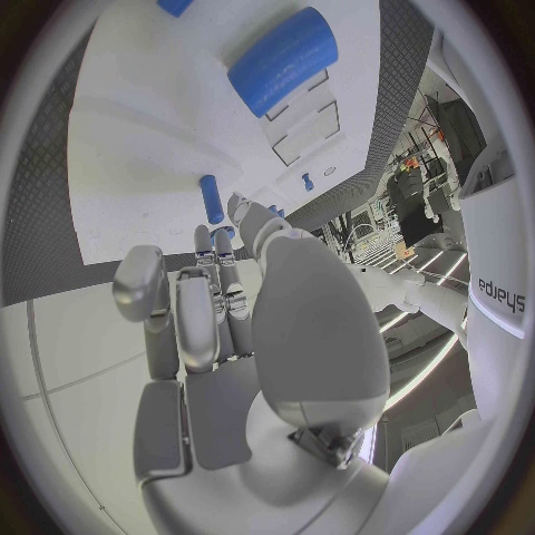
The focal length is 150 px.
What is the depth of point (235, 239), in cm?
37.3
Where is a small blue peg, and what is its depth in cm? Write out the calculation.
Position in the image: (211, 200)
Edge pixels: (206, 175), (217, 224)
Size in pixels = sqrt((217 - 206)^2 + (224 - 175)^2) = 50 px
Physical size: about 4.5 cm
Depth = focal length * physical size / size in pixels = 150 * 4.5 / 50 = 13.5 cm
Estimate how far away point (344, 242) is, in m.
0.752
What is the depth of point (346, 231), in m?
0.738
